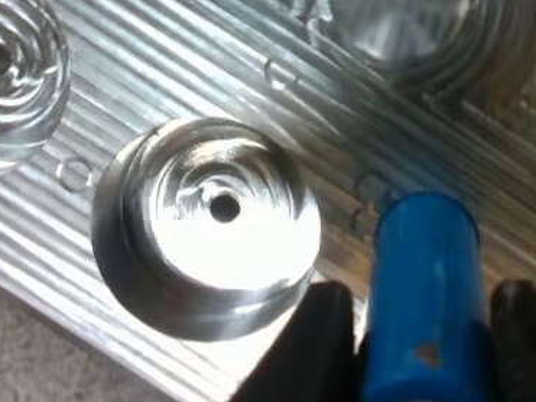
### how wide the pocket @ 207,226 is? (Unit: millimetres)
approximately 41mm

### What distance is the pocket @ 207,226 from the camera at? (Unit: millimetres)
approximately 160mm

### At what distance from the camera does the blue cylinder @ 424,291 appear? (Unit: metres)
approximately 0.115m

